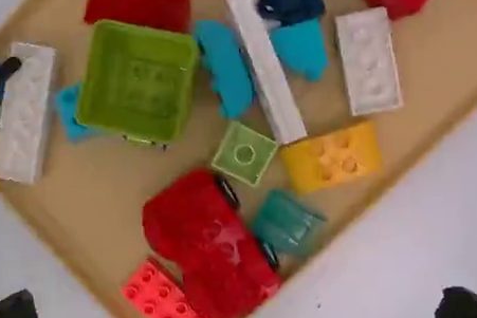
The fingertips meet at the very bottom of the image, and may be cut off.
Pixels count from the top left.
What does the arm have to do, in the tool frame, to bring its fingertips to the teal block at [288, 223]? Measured from the fingertips in gripper coordinates, the teal block at [288, 223] lies 1.3 in right, 3.2 in down and 6.1 in forward.
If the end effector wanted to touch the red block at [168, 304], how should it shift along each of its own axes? In the gripper's own frame, the offset from the fingertips to the red block at [168, 304] is 1.9 in left, 5.5 in down and 5.6 in forward.
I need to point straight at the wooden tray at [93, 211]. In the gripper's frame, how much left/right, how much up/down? To center the wooden tray at [93, 211] on the tool axis, the gripper moves 4.1 in left and 3.5 in down.
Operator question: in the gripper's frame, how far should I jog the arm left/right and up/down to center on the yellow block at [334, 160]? Move the gripper 2.4 in right and 1.6 in down.
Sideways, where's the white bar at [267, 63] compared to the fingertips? About 0.6 in right.
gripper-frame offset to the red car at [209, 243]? Measured from the fingertips in the gripper's frame, the red car at [209, 243] lies 0.7 in left, 3.5 in down and 5.6 in forward.
